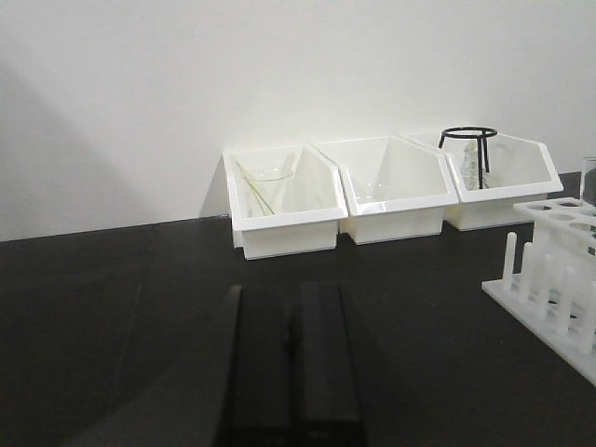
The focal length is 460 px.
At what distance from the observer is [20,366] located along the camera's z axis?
442 mm

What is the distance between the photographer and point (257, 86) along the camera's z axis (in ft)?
2.513

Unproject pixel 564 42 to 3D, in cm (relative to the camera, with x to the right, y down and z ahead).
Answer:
(50.4, -29.5, 83.9)

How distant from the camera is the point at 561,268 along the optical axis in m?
0.427

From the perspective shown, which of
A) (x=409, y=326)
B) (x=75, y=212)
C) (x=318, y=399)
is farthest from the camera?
(x=75, y=212)

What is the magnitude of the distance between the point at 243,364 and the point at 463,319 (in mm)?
428

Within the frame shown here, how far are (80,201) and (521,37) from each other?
0.816 meters

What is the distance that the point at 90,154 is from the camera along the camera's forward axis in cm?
75.2

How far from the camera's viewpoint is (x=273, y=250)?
2.061 feet

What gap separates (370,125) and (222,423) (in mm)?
794

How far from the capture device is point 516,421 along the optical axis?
1.107 feet

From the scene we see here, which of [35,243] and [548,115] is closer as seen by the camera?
[35,243]

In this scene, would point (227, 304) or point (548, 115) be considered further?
point (548, 115)

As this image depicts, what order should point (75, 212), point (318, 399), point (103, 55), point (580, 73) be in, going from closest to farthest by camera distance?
point (318, 399) < point (103, 55) < point (75, 212) < point (580, 73)

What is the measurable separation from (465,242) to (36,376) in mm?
532

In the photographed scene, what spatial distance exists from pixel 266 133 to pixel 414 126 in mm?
273

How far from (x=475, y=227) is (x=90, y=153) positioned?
61.2 centimetres

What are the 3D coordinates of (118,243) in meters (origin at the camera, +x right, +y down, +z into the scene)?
(-0.265, 0.062, 0.726)

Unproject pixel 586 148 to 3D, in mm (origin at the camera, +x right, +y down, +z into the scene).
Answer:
(592, -111, 917)

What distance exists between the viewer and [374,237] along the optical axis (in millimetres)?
652

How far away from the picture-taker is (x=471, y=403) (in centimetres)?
35.7

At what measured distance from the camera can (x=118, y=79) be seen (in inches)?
28.56

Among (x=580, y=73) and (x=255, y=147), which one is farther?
(x=580, y=73)
